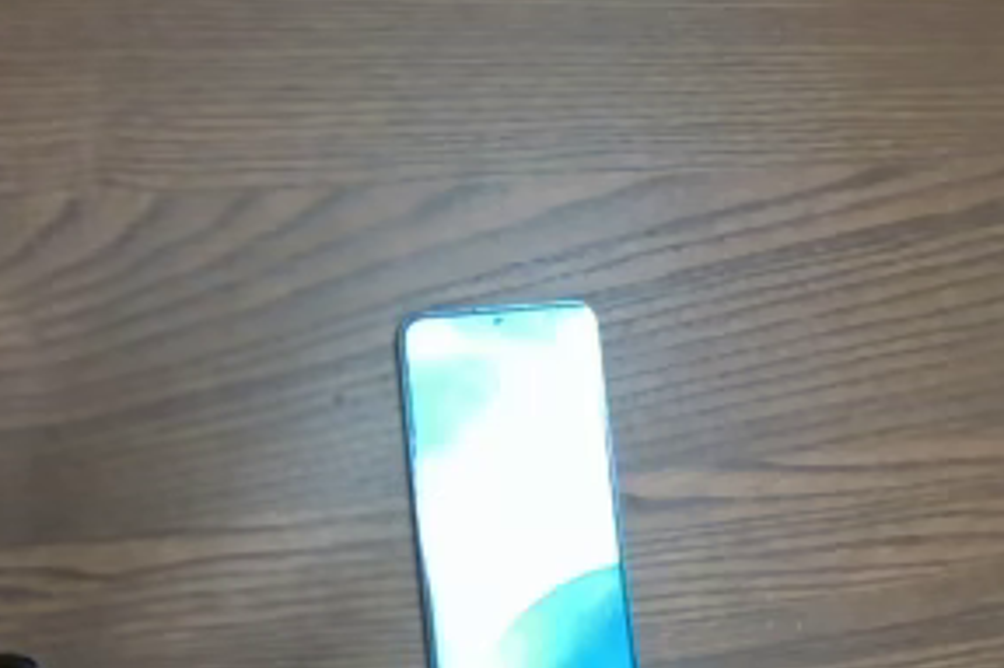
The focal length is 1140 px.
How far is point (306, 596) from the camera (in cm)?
40.7
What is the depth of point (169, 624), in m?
0.394
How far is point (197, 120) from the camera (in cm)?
42.5
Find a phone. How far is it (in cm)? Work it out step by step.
Position in the image: (515, 487)
Opposite edges: (419, 533), (617, 512)
Apparent span = √((617 − 419)² + (533 − 512)²) = 199 px
Actual span ≈ 7.4 cm
Distance from the camera = focal length × actual span ÷ apparent span = 1140 × 7.4 ÷ 199 = 42.4 cm
